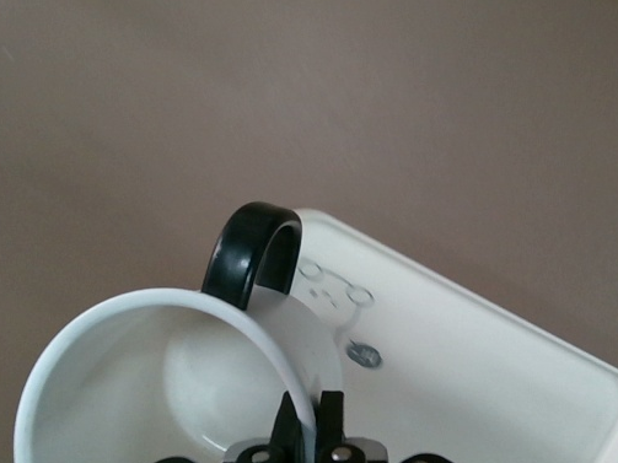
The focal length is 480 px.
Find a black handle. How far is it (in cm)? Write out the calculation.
Location: (257, 247)
Edge pixels: (239, 307), (271, 205)
Span in the image = sqrt((271 - 239)^2 + (307 - 205)^2) = 107 px
True span ≈ 3.4 cm
Distance from the camera = focal length * true span / span in the image = 480 * 3.4 / 107 = 15.3 cm
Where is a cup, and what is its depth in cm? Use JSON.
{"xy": [164, 372], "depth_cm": 18.7}
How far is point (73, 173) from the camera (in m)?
0.34
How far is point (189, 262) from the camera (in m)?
0.35
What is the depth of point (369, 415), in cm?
35.5
